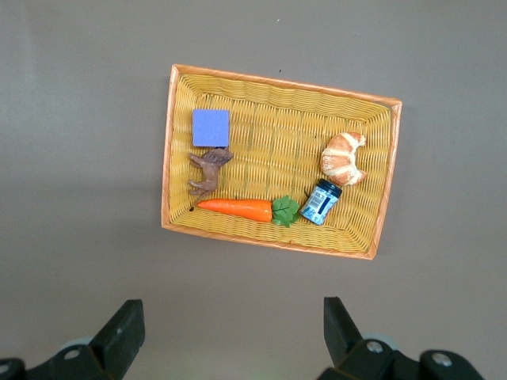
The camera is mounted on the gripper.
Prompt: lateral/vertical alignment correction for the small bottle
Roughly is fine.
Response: Getting the TCP in line with the small bottle takes 6 inches to the right and 0 inches up.

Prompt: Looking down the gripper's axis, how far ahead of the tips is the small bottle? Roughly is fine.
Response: Measured along the approach axis, the fingertips are short of the small bottle by 15 inches.

